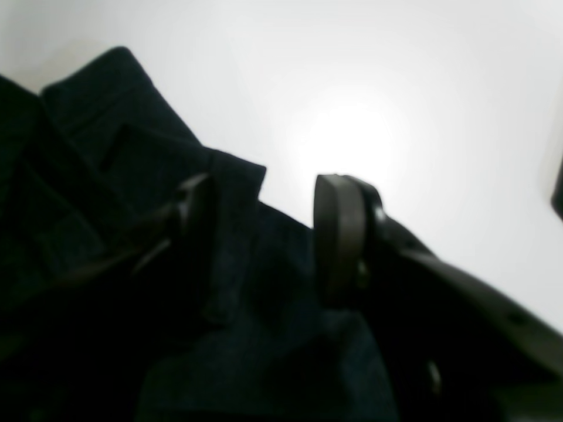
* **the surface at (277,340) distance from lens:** 136 millimetres
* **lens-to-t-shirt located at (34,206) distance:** 131 millimetres
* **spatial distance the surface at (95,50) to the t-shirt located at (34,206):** 85 millimetres
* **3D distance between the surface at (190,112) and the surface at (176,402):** 130 millimetres
